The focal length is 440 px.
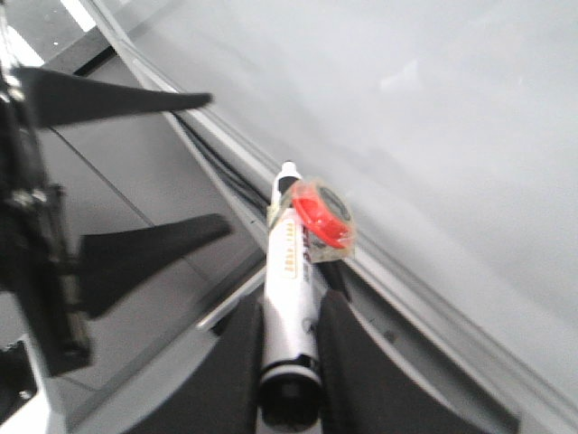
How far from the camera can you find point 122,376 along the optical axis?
1.267 meters

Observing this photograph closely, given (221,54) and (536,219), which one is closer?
(536,219)

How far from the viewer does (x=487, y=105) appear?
127 millimetres

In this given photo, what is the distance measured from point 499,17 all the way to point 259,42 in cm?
14.8

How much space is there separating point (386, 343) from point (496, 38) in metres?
0.593

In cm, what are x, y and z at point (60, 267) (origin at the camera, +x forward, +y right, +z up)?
(19.0, -9.9, -2.5)

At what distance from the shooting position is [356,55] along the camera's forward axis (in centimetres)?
16.3

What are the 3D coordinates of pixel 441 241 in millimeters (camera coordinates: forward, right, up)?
(215, 72, -17)

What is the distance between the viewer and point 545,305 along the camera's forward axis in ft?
0.588

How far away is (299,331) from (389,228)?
171 millimetres

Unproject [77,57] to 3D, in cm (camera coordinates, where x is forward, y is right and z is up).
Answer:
(73.8, -35.6, 24.8)

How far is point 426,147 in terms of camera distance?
0.551ft

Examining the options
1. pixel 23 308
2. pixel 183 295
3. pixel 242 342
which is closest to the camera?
pixel 242 342

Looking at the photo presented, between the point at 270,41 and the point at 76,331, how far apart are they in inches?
6.39

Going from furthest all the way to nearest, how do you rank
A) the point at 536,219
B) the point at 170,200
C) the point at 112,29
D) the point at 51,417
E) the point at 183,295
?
the point at 183,295 → the point at 170,200 → the point at 112,29 → the point at 51,417 → the point at 536,219

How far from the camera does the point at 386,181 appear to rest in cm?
21.8

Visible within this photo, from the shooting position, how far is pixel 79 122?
0.175 metres

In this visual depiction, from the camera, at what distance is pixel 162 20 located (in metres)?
0.381

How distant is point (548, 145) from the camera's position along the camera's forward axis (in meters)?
0.118

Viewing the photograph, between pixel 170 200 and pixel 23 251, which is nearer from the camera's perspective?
pixel 23 251

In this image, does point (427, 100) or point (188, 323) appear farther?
point (188, 323)

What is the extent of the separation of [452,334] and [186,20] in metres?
0.283

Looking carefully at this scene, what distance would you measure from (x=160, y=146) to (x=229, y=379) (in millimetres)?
907
